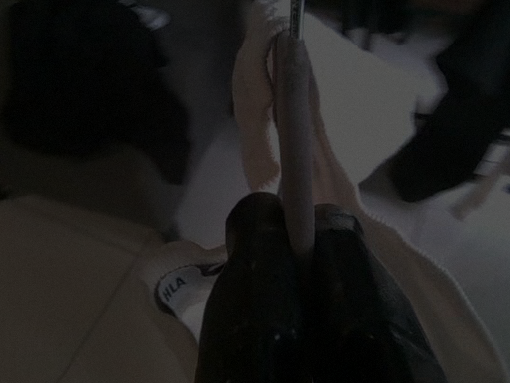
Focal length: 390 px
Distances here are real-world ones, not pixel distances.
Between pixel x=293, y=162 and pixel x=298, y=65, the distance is 22 millimetres.
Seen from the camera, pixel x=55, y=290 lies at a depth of 841 millimetres.
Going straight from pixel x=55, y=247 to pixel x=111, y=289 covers 186 millimetres.
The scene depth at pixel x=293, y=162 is 75 millimetres.
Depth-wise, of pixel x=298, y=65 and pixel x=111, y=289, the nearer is pixel x=298, y=65.
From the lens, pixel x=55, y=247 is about 893 millimetres away.
